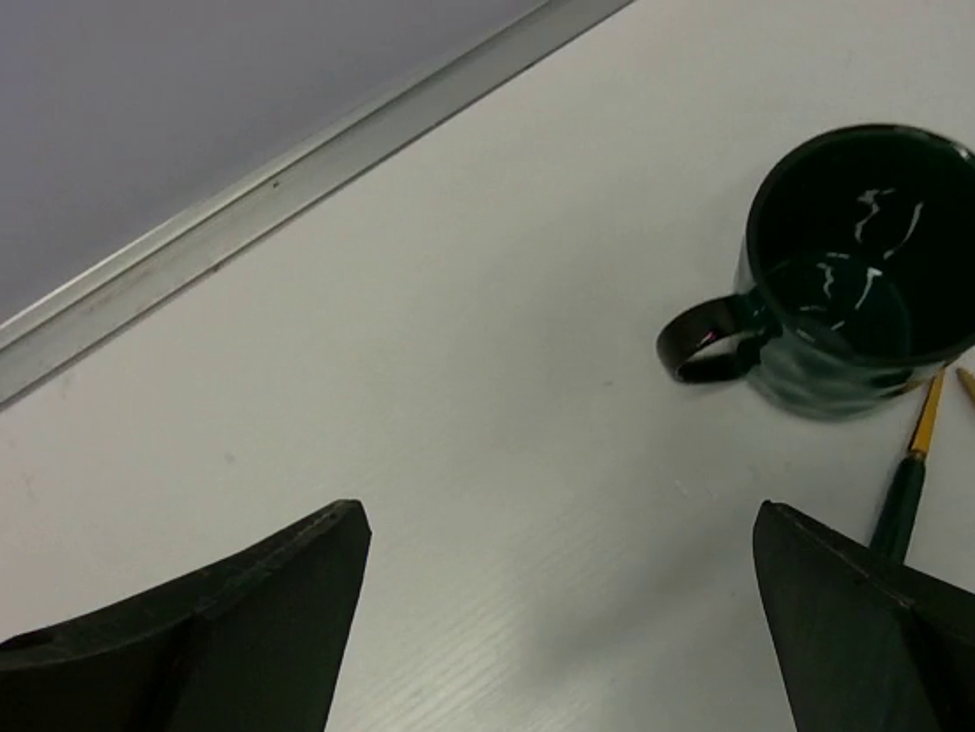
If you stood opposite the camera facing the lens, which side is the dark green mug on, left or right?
left
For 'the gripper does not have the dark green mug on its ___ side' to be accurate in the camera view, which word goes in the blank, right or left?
left
